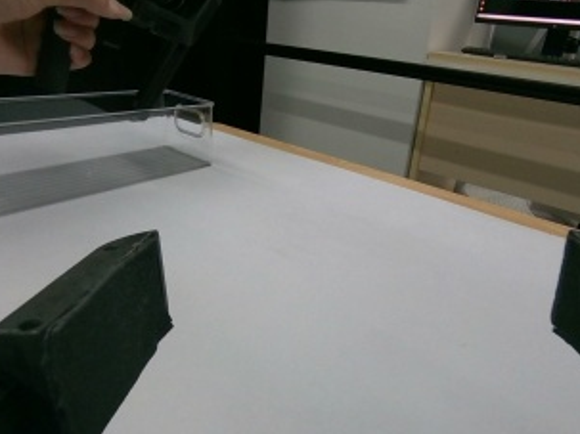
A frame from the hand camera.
From where the picture was taken, the tray at (62, 142) is about 0.381 m away.
The distance between the lens and the spot at (211, 404) is 0.198 m.
Behind the spot at (194, 115), at a greater camera distance, sits the spot at (506, 115), by 0.852 m.
Between the spot at (513, 113) and the spot at (362, 280), the one more in the foreground is the spot at (362, 280).
Subtracting the depth of the spot at (383, 337) from that of the spot at (33, 165) gives 0.126 m.
